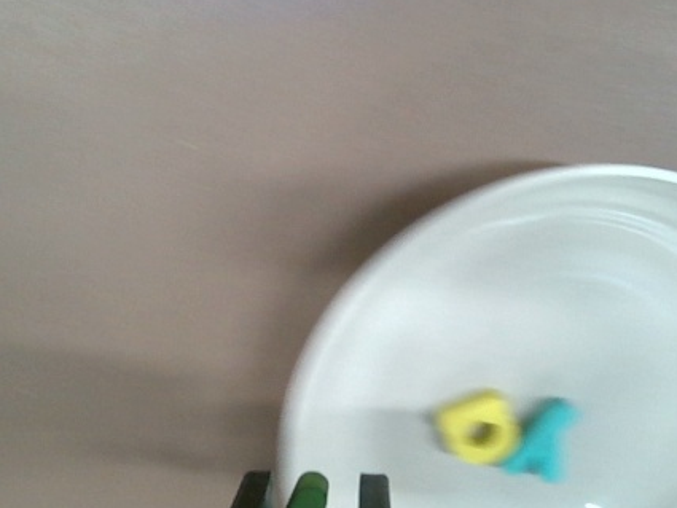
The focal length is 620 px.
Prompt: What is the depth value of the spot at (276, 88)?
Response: 19.7 cm

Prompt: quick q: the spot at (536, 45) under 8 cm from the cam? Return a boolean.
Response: False

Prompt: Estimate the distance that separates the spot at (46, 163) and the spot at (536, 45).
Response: 16.0 cm

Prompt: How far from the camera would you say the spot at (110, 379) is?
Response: 21.8 cm

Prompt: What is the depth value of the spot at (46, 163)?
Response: 19.9 cm

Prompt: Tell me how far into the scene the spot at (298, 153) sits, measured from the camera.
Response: 20.2 cm

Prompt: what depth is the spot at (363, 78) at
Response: 19.7 cm

